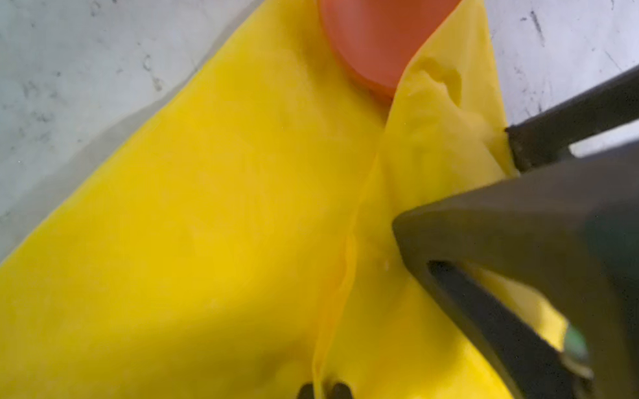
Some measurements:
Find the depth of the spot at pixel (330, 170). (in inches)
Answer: I'd estimate 4.4 inches.
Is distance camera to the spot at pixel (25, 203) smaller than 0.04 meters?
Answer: No
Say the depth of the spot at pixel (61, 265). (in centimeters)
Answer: Depth: 8.8 centimeters.
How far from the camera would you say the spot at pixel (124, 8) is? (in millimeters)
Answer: Approximately 102 millimeters.
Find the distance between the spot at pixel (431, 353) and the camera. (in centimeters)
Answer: It's roughly 11.2 centimeters from the lens.
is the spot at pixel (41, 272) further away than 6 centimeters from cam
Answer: Yes
